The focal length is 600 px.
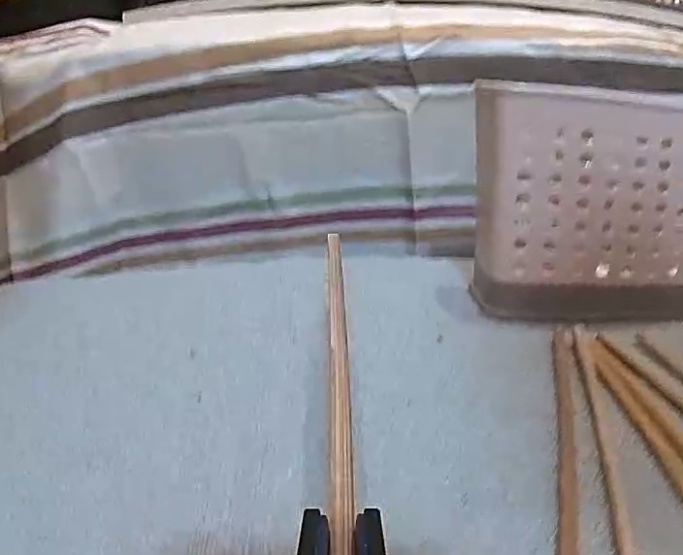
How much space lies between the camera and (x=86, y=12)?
658mm

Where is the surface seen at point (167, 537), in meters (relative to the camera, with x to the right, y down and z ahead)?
(-0.063, 0.090, 0.192)

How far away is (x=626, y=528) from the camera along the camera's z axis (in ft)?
0.58

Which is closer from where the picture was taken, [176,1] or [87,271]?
[87,271]

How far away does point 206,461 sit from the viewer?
234 millimetres

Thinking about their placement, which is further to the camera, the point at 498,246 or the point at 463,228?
the point at 463,228

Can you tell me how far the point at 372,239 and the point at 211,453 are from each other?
0.35 metres

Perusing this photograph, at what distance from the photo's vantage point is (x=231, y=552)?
0.18m

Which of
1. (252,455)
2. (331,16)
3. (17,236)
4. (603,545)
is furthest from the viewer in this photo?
(17,236)

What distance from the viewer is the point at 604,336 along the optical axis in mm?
333

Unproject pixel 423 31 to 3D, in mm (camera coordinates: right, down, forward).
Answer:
(73, -227, 512)

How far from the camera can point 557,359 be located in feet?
0.98

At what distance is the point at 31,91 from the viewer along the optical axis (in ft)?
1.82

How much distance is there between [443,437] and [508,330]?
0.12 m

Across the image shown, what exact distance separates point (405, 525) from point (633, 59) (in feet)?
1.61

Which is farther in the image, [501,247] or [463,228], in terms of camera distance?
[463,228]

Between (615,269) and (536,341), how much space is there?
8.1 cm

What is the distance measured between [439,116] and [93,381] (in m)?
0.37

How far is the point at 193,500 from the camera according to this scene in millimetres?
211

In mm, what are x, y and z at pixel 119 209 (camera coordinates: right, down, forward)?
(-220, -74, 570)

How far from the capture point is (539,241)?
13.84 inches

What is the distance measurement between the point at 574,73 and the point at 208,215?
14.64 inches

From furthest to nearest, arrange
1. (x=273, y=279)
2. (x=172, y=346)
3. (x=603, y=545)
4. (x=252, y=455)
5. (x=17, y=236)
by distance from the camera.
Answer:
(x=17, y=236)
(x=273, y=279)
(x=172, y=346)
(x=252, y=455)
(x=603, y=545)
